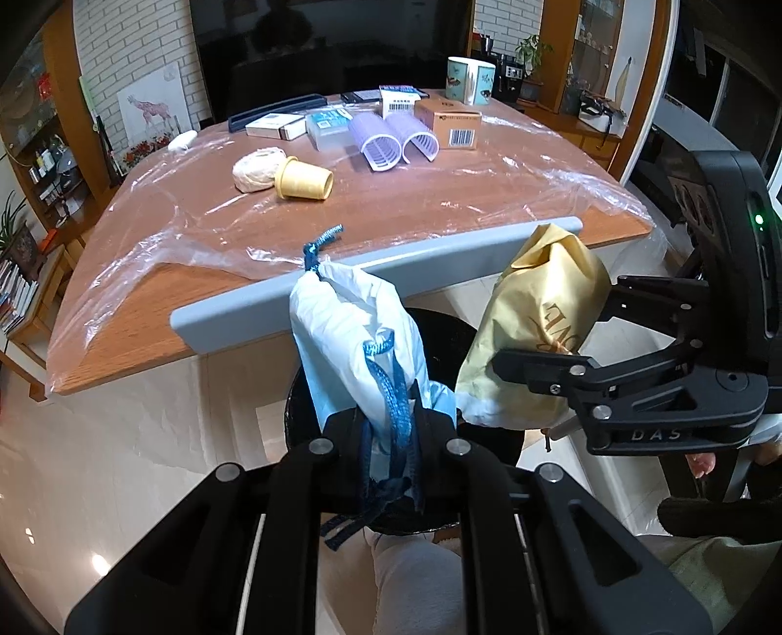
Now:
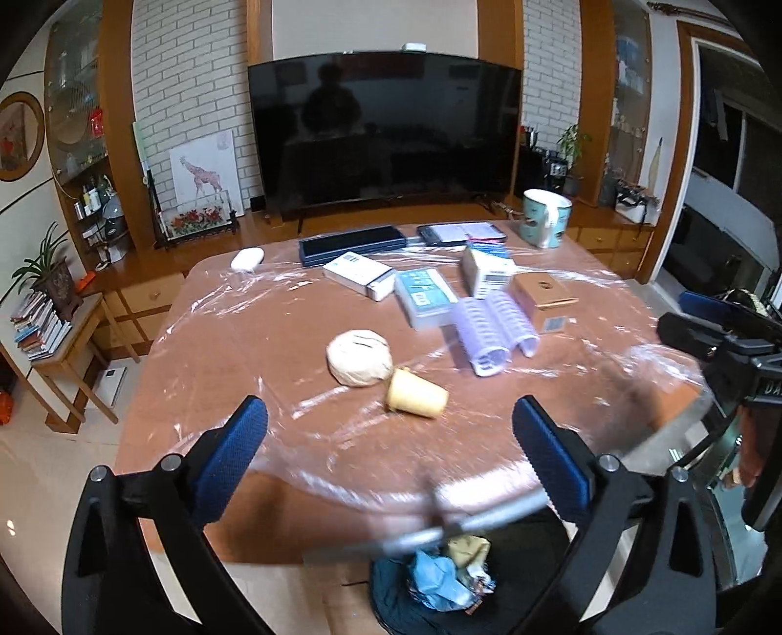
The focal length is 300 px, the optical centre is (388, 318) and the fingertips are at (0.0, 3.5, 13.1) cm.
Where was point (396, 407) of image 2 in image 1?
[284, 193]
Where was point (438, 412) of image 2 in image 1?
[323, 191]
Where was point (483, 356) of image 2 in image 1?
[370, 144]
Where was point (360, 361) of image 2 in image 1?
[257, 166]
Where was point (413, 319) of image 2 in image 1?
[318, 143]
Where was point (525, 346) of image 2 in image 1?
[423, 147]
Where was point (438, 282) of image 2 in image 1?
[344, 114]
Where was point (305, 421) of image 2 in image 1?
[206, 222]
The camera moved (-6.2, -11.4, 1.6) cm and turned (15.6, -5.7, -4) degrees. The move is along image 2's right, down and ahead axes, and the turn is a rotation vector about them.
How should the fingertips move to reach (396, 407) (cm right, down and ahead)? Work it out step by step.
Same point in image 1: (284, 193)
Lens distortion: too large to triangulate
Estimated depth ≈ 22.9 cm
Right of the camera ≈ 0.6 cm
Down from the camera ≈ 7.0 cm
Offset = (right, down, depth) - fingertips = (0.6, 7.0, 22.9) - (0.0, 3.5, 13.1) = (0.6, 3.5, 9.8) cm
If I closed now, would that point be between the fingertips? no
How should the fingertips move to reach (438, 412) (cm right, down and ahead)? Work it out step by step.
Same point in image 1: (323, 191)
Lens distortion: too large to triangulate
Estimated depth ≈ 22.2 cm
Right of the camera ≈ 3.9 cm
Down from the camera ≈ 7.3 cm
Offset = (right, down, depth) - fingertips = (3.9, 7.3, 22.2) - (0.0, 3.5, 13.1) = (3.9, 3.8, 9.1) cm
If I closed now, would that point be between the fingertips? no
